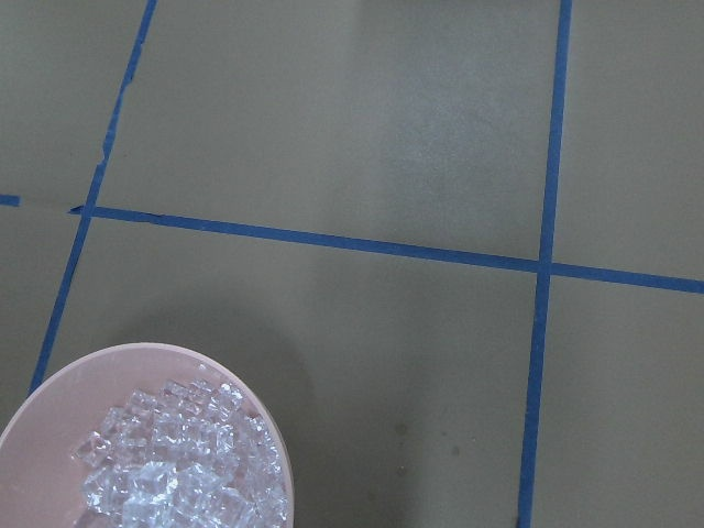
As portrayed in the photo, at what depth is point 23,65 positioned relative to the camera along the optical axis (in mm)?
517

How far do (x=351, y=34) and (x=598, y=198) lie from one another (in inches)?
10.65

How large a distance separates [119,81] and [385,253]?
31.6cm

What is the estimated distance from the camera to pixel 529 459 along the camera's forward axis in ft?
1.242

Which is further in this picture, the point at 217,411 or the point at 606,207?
the point at 606,207

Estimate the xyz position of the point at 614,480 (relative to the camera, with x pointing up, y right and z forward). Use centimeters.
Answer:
(-15.9, 19.0, 37.0)

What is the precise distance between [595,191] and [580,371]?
0.487ft

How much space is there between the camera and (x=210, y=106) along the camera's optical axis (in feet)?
1.580

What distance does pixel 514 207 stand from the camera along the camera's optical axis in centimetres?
42.7

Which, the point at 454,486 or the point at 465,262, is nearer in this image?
the point at 454,486

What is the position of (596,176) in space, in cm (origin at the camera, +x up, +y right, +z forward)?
(7.2, 20.4, 42.6)

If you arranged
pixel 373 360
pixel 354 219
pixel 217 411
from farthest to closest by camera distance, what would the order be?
pixel 354 219, pixel 373 360, pixel 217 411

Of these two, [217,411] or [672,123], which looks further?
[672,123]

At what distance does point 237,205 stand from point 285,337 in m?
0.127

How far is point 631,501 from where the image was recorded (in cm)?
36.5

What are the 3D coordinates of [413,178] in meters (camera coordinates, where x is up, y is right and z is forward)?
(0.073, 0.052, 0.442)

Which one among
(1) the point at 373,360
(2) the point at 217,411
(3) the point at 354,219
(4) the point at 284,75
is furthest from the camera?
(4) the point at 284,75

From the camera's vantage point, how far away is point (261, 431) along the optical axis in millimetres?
363

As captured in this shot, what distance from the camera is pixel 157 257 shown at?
0.449 metres

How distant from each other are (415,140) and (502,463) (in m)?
0.274

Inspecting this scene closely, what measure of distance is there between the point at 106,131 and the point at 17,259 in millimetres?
143

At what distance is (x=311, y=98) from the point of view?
0.472 metres

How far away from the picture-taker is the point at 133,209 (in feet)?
1.520
